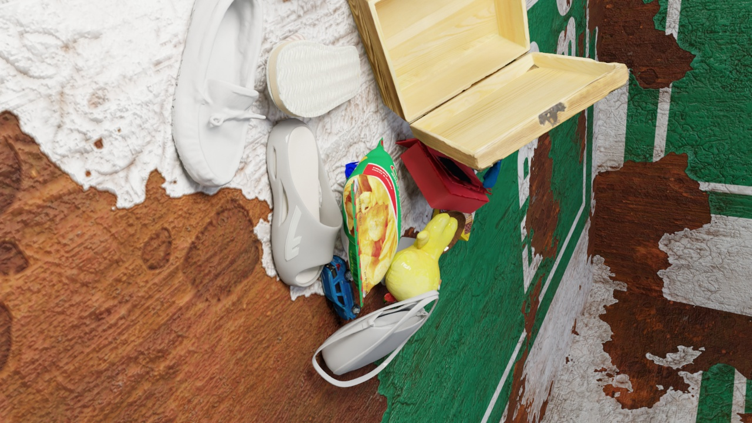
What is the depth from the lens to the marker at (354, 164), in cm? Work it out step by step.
Edges: (344, 170), (393, 166)
Real size parallel to the image plane ≈ 8.9 cm
Size in pixels = √((393 − 344)² + (170 − 166)²) = 49 px
Focal length ≈ 540 px
Distance = focal length × real size / size in pixels = 540 × 8.9 / 49 = 98.1 cm
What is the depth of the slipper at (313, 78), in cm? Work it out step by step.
Edges: (266, 78), (360, 78)
Real size parallel to the image plane ≈ 13.7 cm
Size in pixels = 360 − 266 = 94 px
Distance = focal length × real size / size in pixels = 540 × 13.7 / 94 = 78.7 cm
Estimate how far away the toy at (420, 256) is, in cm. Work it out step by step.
Edges: (435, 215), (409, 298)
Real size parallel to the image plane ≈ 16.5 cm
Size in pixels = √((435 − 409)² + (298 − 215)²) = 87 px
Distance = focal length × real size / size in pixels = 540 × 16.5 / 87 = 102.4 cm
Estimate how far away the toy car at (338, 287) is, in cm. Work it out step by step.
Edges: (334, 255), (352, 319)
Real size parallel to the image plane ≈ 11.4 cm
Size in pixels = √((352 − 334)² + (319 − 255)²) = 66 px
Distance = focal length × real size / size in pixels = 540 × 11.4 / 66 = 93.3 cm
